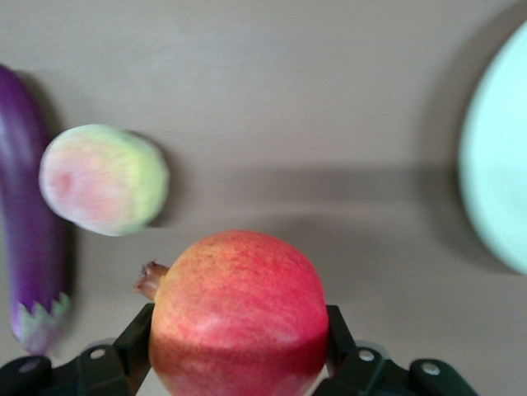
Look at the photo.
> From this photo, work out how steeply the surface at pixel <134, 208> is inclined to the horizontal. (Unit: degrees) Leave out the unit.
49
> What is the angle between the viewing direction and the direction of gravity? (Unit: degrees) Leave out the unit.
13
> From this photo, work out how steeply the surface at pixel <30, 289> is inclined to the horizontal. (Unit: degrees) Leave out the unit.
18
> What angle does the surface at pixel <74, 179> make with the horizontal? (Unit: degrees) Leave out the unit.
9
